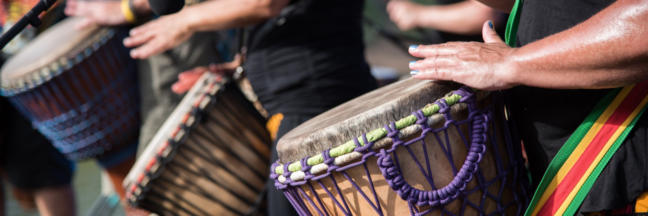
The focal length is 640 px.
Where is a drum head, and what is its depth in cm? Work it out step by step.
Position in the image: (361, 116)
Edges: (278, 152), (458, 83)
Size in pixels = sqrt((458 - 278)**2 + (152 - 83)**2) = 193 px
Actual size ~ 31.0 cm
Distance = focal length * actual size / size in pixels = 640 * 31.0 / 193 = 102.8 cm
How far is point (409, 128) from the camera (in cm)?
98.3
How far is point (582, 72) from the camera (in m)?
0.902
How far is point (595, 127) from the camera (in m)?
0.991
